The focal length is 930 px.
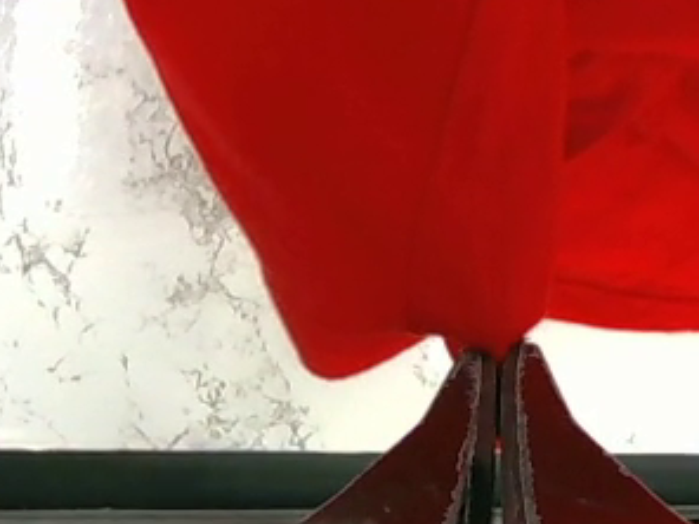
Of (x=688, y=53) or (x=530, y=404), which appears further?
(x=688, y=53)

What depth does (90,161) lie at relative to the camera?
0.233 metres

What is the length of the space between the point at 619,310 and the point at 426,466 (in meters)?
0.188

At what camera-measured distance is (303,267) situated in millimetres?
223

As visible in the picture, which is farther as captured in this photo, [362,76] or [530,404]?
[362,76]

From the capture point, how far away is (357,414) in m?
0.271

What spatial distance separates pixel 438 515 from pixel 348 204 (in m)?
0.142

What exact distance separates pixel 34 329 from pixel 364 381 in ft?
0.284

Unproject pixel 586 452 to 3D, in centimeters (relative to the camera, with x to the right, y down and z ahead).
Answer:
(2.5, 2.0, 9.5)

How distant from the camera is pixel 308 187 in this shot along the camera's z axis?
0.218 m

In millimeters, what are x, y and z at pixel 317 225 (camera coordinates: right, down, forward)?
(-7, -9, 219)

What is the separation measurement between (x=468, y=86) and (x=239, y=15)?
0.054 meters

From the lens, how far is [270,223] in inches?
8.73

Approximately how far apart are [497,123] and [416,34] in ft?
0.091

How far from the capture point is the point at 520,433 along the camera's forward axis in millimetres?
101

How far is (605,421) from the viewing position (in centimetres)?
28.3

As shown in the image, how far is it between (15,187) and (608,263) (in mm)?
156

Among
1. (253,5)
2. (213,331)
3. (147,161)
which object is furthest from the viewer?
(213,331)

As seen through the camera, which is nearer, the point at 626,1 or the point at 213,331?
the point at 626,1

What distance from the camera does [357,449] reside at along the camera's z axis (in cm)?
27.6

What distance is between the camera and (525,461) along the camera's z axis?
93 millimetres

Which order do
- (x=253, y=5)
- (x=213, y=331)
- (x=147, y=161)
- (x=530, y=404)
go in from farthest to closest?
(x=213, y=331) > (x=147, y=161) > (x=253, y=5) > (x=530, y=404)

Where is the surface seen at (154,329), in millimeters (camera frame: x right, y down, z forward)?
(-50, 17, 253)
